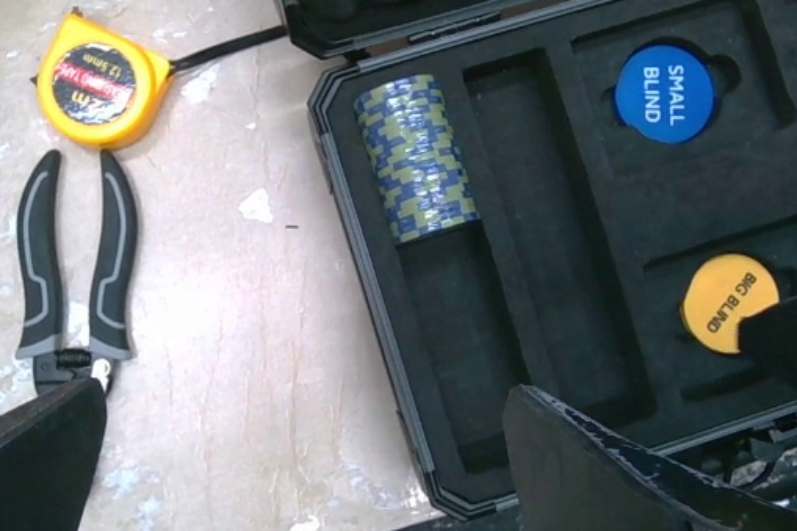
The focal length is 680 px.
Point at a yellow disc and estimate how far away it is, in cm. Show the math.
Location: (732, 288)
Opposite edges: (696, 337), (756, 261)
Apparent size = sqrt((756 - 696)**2 + (337 - 261)**2) = 97 px
Physical size ~ 4.7 cm
Depth = focal length * physical size / apparent size = 680 * 4.7 / 97 = 32.9 cm
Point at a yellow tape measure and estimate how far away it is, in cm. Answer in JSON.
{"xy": [105, 77], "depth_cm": 32.8}
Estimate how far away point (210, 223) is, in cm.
34.8
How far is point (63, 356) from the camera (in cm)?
33.6
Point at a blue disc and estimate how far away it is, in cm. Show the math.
Location: (663, 91)
Opposite edges: (619, 78), (713, 109)
Apparent size = sqrt((713 - 619)**2 + (109 - 78)**2) = 99 px
Physical size ~ 4.8 cm
Depth = focal length * physical size / apparent size = 680 * 4.8 / 99 = 33.0 cm
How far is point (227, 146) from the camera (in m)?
0.350
